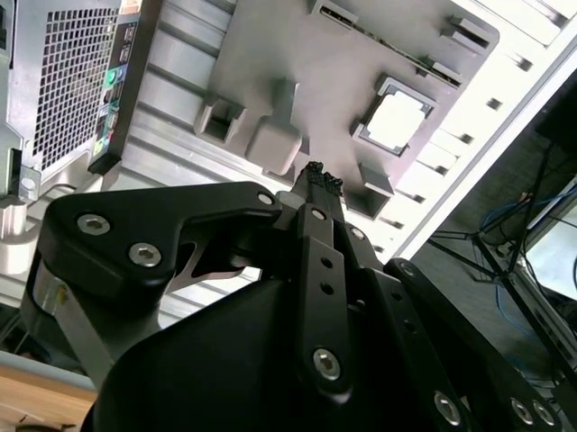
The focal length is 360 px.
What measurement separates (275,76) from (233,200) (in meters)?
0.259

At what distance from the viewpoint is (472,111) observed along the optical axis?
1.139ft

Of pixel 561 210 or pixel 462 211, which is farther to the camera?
pixel 462 211

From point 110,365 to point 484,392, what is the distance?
8.2 centimetres

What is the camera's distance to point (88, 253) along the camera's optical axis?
0.223ft

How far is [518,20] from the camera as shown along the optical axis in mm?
305

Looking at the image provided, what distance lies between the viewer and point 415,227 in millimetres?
422

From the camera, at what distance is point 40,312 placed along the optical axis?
81mm

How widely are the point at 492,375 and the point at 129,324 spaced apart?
0.272ft

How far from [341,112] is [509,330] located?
5.787 ft

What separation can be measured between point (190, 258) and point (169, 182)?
1.069ft

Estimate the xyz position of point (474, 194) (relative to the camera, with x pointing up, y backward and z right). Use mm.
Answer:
(73, -1341, 708)

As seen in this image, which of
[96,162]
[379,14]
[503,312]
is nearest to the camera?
[379,14]

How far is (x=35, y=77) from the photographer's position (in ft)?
0.655

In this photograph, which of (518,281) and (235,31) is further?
(518,281)

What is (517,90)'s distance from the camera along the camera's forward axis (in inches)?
13.21

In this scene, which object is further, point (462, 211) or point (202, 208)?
point (462, 211)

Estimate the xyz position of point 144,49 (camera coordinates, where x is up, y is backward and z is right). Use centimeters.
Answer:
(14.5, -31.3, -12.6)

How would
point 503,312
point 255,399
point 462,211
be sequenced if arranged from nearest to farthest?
point 255,399
point 462,211
point 503,312

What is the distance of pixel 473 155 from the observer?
0.371 m

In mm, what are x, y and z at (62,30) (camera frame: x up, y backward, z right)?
(108, -206, -131)

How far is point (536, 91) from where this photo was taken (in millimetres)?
337

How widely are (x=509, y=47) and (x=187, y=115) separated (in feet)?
1.009
